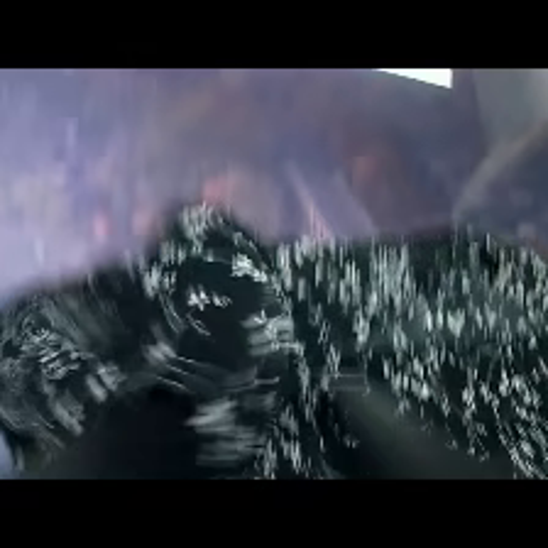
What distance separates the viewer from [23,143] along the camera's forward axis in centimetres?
33.4
